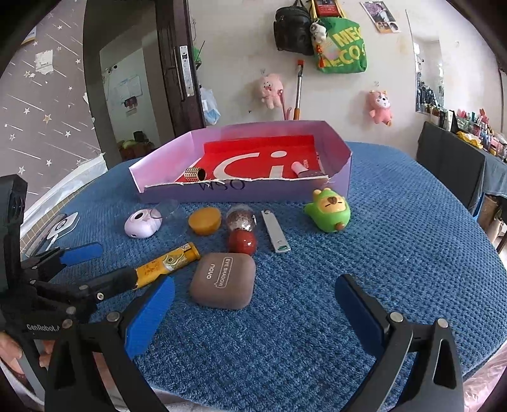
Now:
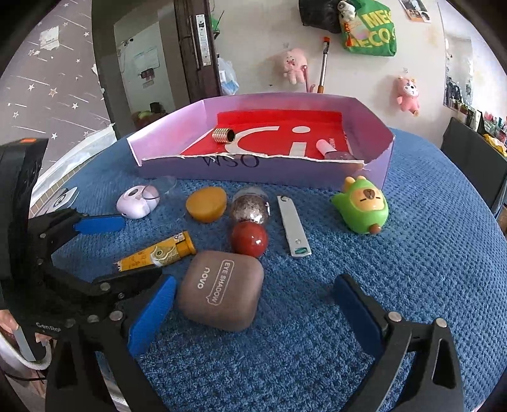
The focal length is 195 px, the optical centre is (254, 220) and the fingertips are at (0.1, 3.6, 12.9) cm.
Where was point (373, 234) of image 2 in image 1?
[339, 231]
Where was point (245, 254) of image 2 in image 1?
[240, 252]
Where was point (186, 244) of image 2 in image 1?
[192, 252]
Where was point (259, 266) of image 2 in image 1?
[252, 261]
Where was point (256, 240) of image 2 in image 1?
[247, 242]
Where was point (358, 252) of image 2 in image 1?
[328, 246]
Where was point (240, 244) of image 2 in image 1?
[235, 246]
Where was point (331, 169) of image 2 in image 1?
[304, 185]
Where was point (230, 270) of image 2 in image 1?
[230, 264]
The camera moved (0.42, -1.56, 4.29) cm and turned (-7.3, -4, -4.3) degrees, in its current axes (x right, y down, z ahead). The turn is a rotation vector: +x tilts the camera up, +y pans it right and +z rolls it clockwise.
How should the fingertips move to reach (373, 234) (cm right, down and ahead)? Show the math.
Match in image 1: (339, 231)
Lens distortion: large, but it mostly cancels out here
Corrected for the turn = (339, 231) rotated by (7.3, 4, 4.3) degrees = (355, 213)
Disparity in y = 213 - 234 = -21 px
Pixels from centre = 213 - 220 = -7 px
Depth = (focal length · move down - pixels from centre · move ahead) / disparity = (195 · (-1.56) - (-7) · 4.29) / (-21) = (-304.2 - (-30.03)) / (-21) = -274.17 / (-21) = 13.1 cm
Right of the camera ≈ 9.3 cm
Down from the camera ≈ 1.1 cm
Offset = (right, down, depth) - fingertips = (9.3, 1.1, 13.1) - (0.1, 3.6, 12.9) = (9.2, -2.5, 0.2) cm
Between the fingers? no
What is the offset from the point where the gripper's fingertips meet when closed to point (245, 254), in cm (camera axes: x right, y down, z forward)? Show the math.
Match in image 1: (240, 252)
Lens distortion: small
Corrected for the turn = (240, 252) rotated by (7.3, 4, 4.3) degrees = (252, 226)
Disparity in y = 226 - 254 = -28 px
Pixels from centre = 226 - 220 = 6 px
Depth = (focal length · move down - pixels from centre · move ahead) / disparity = (195 · (-1.56) - 6 · 4.29) / (-28) = (-304.2 - 25.74) / (-28) = -329.94 / (-28) = 11.8 cm
Right of the camera = (x - centre x) · depth / focal length = (245 - 254) · 11.8 / 195 = -0.5 cm
Down from the camera = (y - centre y) · depth / focal length = (254 - 220) · 11.8 / 195 = 2.1 cm
Offset = (right, down, depth) - fingertips = (-0.5, 2.1, 11.8) - (0.1, 3.6, 12.9) = (-0.6, -1.5, -1.1) cm
Between the fingers? maybe
